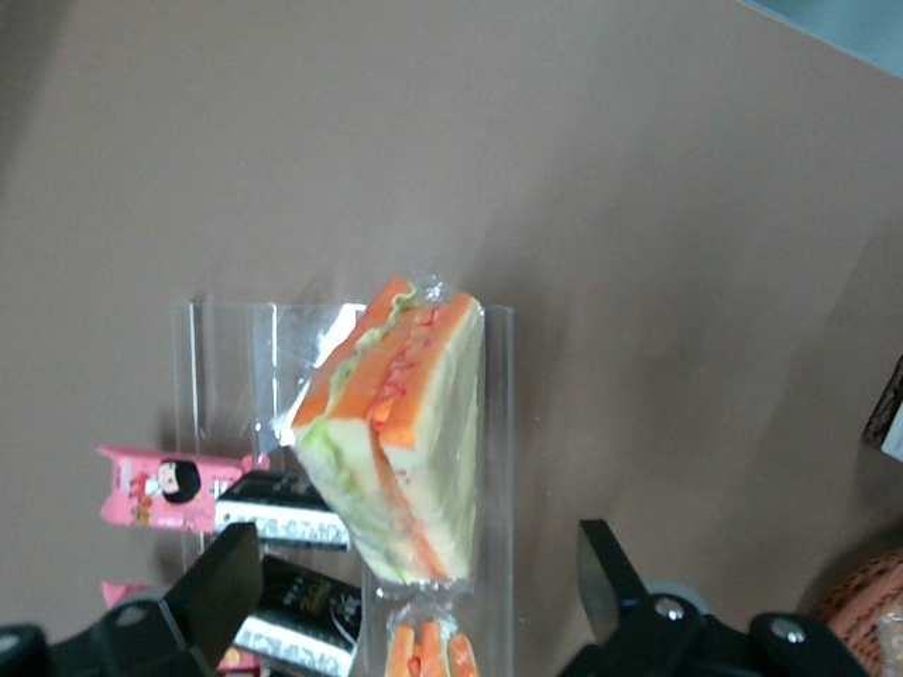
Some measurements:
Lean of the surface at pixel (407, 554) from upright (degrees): 44 degrees
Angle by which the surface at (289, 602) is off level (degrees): 78 degrees
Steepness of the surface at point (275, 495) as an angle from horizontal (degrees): 81 degrees
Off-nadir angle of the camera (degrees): 5 degrees
